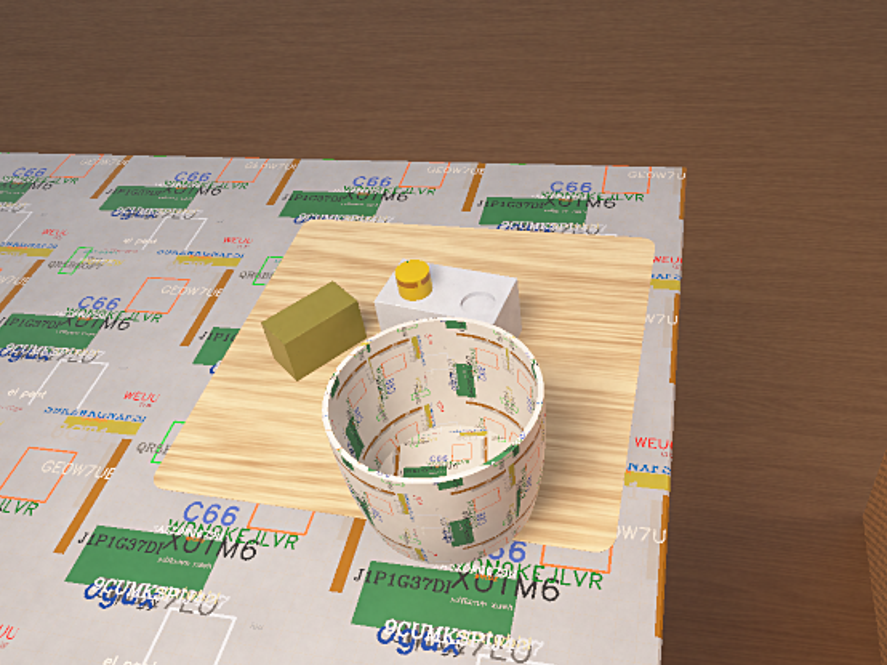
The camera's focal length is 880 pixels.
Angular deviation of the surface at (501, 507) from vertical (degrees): 4
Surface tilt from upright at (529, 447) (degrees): 0
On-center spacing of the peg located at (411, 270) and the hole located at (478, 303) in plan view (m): 0.061
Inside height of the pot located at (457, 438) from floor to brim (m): 0.113
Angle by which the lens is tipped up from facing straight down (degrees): 47
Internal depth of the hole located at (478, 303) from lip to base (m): 0.005
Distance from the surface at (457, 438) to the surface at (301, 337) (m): 0.170
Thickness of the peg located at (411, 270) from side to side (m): 0.031
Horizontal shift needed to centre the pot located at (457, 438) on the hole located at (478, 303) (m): 0.153
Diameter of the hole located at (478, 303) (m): 0.031
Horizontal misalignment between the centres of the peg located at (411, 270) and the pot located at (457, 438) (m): 0.177
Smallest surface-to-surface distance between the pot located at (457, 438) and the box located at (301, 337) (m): 0.118
